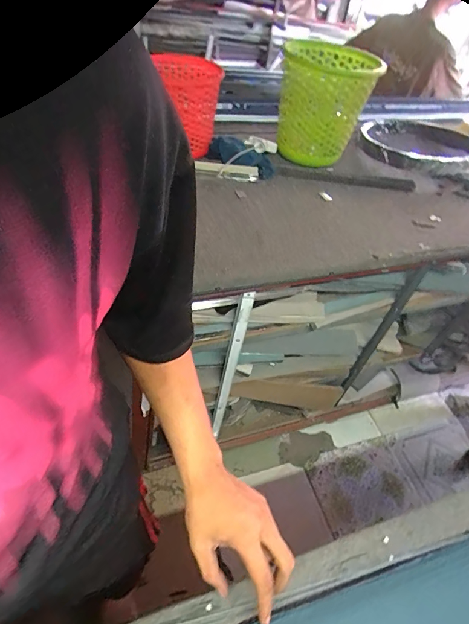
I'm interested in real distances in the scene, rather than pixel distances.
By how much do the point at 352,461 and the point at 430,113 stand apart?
4.273 feet

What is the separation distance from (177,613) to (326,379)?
891mm

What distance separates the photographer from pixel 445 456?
1.638 m

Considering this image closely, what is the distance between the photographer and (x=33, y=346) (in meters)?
0.224

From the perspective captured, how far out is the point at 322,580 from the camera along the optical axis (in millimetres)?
469

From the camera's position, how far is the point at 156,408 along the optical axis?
46.7 cm

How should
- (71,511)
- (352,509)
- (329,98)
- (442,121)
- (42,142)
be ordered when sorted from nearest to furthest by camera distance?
(42,142)
(71,511)
(329,98)
(442,121)
(352,509)

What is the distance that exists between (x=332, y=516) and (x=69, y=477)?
52.46 inches

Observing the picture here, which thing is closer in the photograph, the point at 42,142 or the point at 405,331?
the point at 42,142

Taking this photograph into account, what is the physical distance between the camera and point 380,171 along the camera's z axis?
3.219 ft

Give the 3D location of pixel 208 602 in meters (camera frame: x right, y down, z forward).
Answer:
(-0.031, 0.345, 0.445)

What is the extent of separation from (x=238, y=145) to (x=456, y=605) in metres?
0.914

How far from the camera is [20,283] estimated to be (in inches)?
7.94

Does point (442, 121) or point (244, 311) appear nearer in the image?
point (244, 311)

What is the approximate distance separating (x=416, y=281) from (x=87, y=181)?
94.7 cm

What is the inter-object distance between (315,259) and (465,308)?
809mm

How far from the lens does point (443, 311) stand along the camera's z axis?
1.285m

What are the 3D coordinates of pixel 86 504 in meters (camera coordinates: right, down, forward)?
(-0.149, 0.195, 0.380)

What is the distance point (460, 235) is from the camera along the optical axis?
0.868m

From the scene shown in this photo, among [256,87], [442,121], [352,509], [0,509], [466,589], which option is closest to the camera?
[0,509]

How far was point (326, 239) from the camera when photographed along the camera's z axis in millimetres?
796

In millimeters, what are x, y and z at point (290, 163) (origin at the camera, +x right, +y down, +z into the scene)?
(140, -371, 939)

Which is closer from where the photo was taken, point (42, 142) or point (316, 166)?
point (42, 142)
